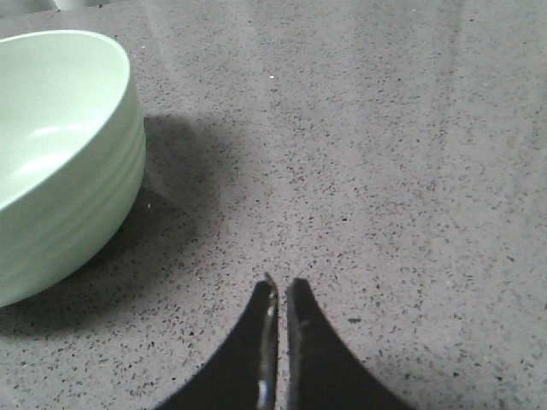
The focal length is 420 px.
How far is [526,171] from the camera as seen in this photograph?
0.26 metres

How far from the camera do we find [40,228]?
0.603 feet

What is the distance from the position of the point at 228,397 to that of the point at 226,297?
0.17 metres

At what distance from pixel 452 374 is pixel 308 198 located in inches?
5.07

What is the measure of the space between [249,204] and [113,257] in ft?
0.30

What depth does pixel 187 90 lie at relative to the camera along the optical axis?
0.39 metres

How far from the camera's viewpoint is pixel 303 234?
0.25 meters

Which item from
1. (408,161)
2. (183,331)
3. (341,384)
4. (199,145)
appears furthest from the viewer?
(199,145)

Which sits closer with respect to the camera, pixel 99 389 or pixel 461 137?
pixel 99 389

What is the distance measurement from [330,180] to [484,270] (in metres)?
0.11

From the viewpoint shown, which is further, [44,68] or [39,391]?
[44,68]

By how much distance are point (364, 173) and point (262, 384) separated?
223 millimetres

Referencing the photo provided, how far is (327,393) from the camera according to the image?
0.213 feet

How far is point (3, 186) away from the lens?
0.31 metres

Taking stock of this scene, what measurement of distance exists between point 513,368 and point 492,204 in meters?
0.10

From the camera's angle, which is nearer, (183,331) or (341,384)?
(341,384)

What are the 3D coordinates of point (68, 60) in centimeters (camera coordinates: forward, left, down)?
(28.8, 14.2, -9.3)

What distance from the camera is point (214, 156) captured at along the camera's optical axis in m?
0.32

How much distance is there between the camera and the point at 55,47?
0.28 meters

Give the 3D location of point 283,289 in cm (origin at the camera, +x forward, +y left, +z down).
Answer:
(10.4, -0.2, 2.3)

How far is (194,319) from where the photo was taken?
0.23m

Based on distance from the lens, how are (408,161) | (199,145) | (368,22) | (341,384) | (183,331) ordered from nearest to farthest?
1. (341,384)
2. (183,331)
3. (408,161)
4. (199,145)
5. (368,22)

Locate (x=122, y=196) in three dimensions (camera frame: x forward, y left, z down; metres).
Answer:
(0.227, 0.083, 0.000)
